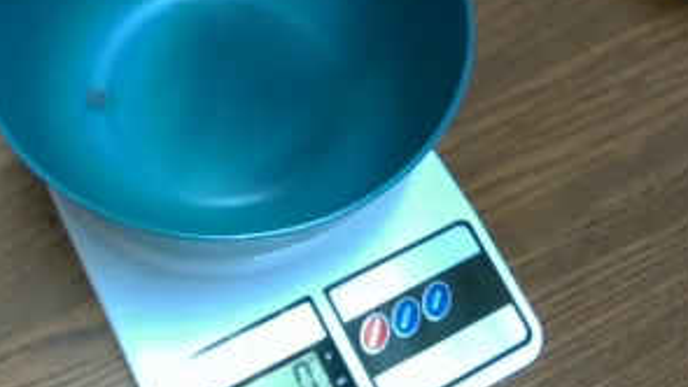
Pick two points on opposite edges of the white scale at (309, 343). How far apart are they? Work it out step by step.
Physical size ≈ 15.1 cm
Opposite edges: (131, 369), (472, 208)
Size in pixels = √((472 − 131)² + (369 − 208)²) = 377 px
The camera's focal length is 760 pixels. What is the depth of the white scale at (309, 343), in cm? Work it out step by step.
Distance = focal length × physical size / size in pixels = 760 × 15.1 / 377 = 30.4 cm
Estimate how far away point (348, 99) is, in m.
0.309
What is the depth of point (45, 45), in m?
0.288
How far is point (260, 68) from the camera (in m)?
0.316
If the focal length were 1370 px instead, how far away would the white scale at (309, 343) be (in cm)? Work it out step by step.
Distance = focal length × physical size / size in pixels = 1370 × 15.1 / 377 = 54.9 cm
